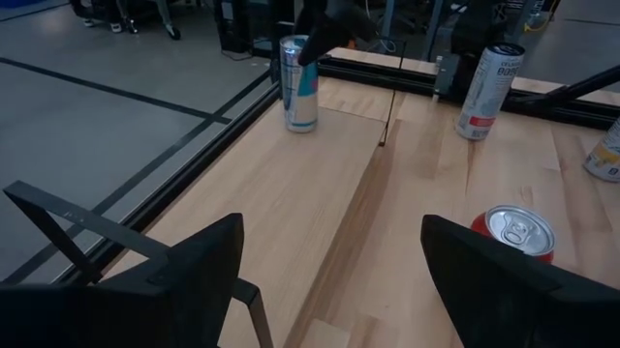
the canned beverage at 509,223 distance from fingertips (cm)	22.8
